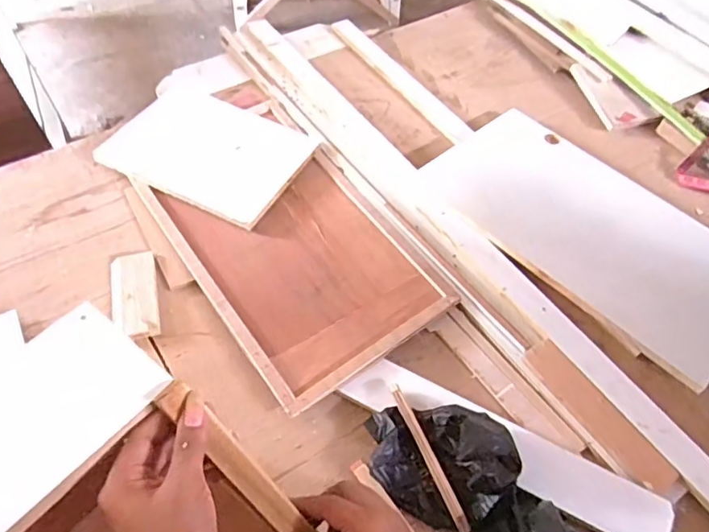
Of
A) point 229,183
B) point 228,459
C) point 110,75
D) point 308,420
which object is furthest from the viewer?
point 110,75

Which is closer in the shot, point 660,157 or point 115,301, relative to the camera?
point 115,301

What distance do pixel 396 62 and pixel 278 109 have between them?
30.2cm

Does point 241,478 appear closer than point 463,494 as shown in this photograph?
Yes

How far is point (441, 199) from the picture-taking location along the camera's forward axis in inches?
39.99

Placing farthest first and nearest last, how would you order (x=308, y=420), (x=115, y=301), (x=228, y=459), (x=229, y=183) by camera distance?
(x=229, y=183)
(x=115, y=301)
(x=308, y=420)
(x=228, y=459)

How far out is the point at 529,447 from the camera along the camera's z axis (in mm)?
735

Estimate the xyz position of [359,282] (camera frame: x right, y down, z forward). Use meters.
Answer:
(0.009, 0.027, 0.928)

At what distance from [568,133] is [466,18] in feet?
1.293

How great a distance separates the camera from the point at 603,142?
1163 millimetres

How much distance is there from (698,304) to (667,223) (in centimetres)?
16.0

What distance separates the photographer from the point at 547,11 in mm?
1269

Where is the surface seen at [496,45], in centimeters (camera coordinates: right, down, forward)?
(34.0, -52.9, 129.5)

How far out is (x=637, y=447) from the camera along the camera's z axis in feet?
2.455

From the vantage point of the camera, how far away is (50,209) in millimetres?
1008

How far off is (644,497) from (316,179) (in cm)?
73.1

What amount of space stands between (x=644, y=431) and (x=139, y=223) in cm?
88.6

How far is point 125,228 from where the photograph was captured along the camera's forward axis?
0.984m

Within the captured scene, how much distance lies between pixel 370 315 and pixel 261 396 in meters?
0.206

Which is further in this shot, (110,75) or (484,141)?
(110,75)

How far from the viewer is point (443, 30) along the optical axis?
128.6 centimetres

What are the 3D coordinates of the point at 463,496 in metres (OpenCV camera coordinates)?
(0.143, 0.301, 0.710)

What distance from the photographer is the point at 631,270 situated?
3.405 feet
